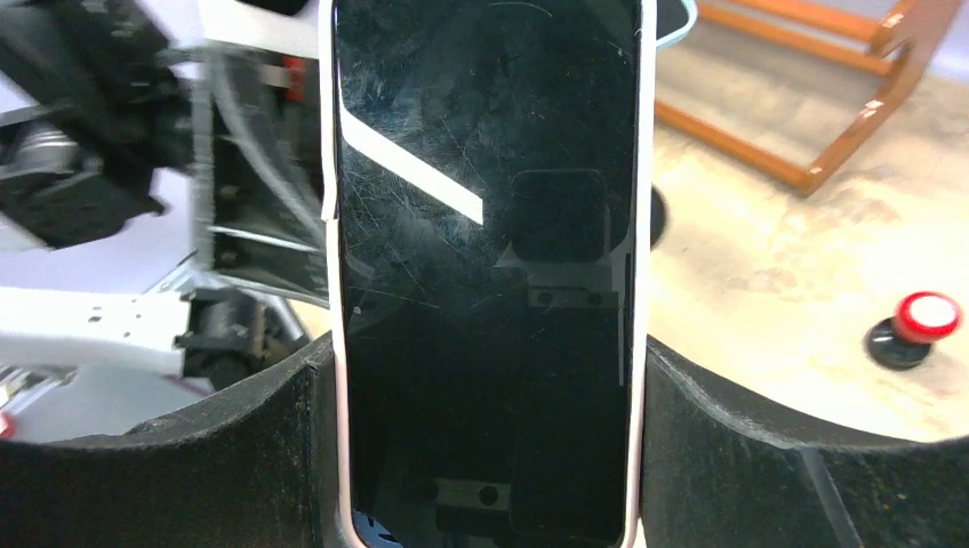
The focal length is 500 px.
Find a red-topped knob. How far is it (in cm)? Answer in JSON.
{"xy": [927, 320], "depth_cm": 34.8}
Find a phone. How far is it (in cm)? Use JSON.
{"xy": [486, 99], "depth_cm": 10.9}
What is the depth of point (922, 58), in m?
0.467
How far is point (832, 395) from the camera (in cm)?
40.8
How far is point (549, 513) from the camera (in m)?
0.121
